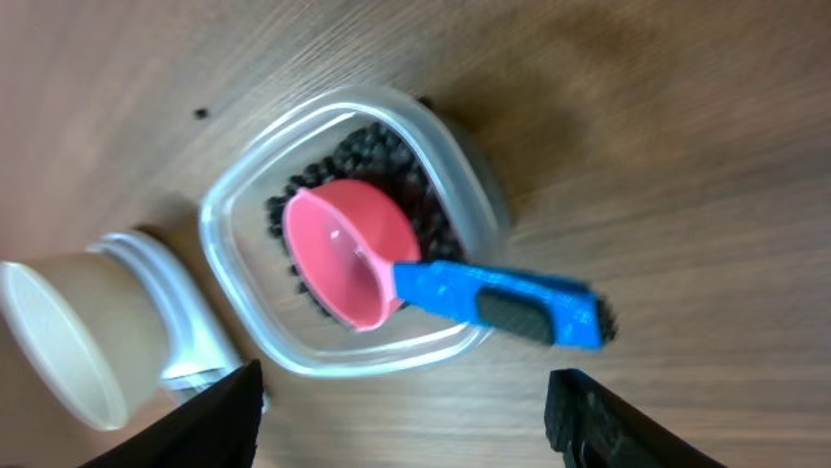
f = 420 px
The sideways and vertical offset from the gripper's axis to the pink scoop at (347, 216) is 0.028 m left and 0.002 m up.
Along the gripper's pointing direction, the pink scoop lies ahead of the fingertips by 0.097 m.
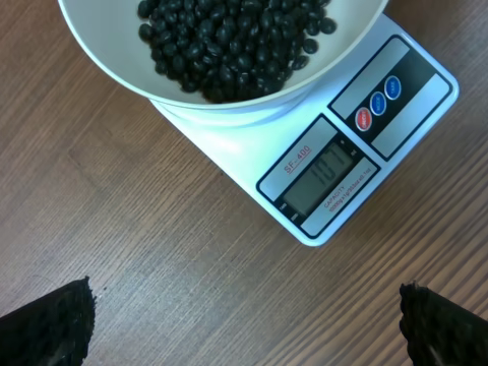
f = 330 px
The sideways and vertical offset from the gripper's axis to the white bowl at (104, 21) is 0.085 m left and 0.073 m up.
Along the gripper's pointing direction, the white bowl lies ahead of the fingertips by 0.135 m.
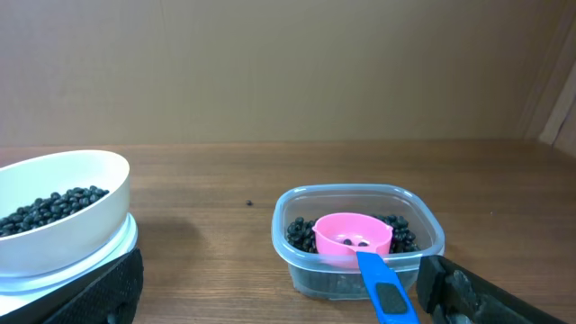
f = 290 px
The sideways and vertical offset from the gripper's axis to the plastic tub at (328, 282) is 0.039 m right and 0.138 m down.
Along the gripper's pointing direction, the pink scoop lies ahead of the fingertips by 0.187 m.
